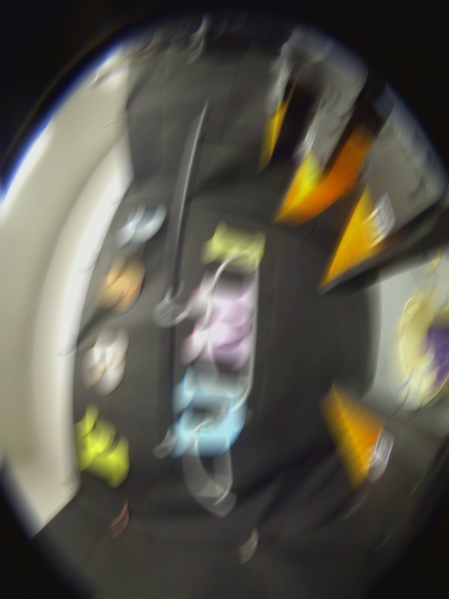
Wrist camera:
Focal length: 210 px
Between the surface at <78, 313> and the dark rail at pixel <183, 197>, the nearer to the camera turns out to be the dark rail at pixel <183, 197>.
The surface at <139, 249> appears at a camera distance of one hundred five centimetres.
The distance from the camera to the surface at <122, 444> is sixty-nine centimetres.
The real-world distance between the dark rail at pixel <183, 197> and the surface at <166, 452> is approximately sixty-four centimetres.
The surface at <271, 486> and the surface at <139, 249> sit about one hundred forty-three centimetres from each other.
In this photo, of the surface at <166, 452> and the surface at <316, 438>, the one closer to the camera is the surface at <166, 452>.
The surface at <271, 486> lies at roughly sixty-eight centimetres from the camera.
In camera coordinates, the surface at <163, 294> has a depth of ninety-six centimetres.
